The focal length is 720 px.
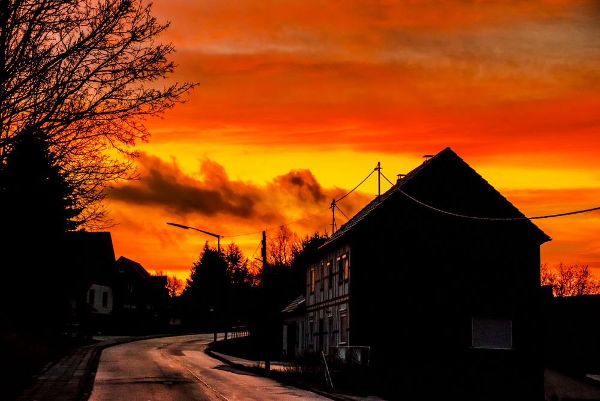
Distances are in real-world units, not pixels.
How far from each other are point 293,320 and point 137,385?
2921 cm

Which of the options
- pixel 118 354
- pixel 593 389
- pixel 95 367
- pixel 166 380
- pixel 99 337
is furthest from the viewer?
pixel 99 337

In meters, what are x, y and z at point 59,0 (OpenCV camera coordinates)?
(-4.96, -4.11, 14.87)

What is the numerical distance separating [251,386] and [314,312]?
67.6 ft

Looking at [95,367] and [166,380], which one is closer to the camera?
[166,380]

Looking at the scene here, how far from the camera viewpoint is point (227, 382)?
26.3 m

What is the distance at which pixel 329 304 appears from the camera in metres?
41.4

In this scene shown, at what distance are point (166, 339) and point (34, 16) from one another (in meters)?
59.0

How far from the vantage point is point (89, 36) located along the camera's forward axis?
15.3m

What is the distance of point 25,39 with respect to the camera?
49.5 feet

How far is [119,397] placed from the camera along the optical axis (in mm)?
20703

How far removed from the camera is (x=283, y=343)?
187 ft

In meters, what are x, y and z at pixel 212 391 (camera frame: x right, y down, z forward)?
(-2.79, 6.05, 22.91)

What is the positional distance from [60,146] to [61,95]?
135cm

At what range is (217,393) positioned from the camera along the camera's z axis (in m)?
22.1

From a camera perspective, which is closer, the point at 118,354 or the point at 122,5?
the point at 122,5

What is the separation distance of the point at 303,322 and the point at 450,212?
14.9 metres

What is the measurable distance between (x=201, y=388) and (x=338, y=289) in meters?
16.9

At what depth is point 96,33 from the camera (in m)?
15.3

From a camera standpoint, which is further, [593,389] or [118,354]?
[118,354]

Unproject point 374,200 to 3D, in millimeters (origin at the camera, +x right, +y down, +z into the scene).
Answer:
(4666, 19, 45062)

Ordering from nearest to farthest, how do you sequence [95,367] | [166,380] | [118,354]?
[166,380] → [95,367] → [118,354]

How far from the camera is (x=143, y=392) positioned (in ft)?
72.6
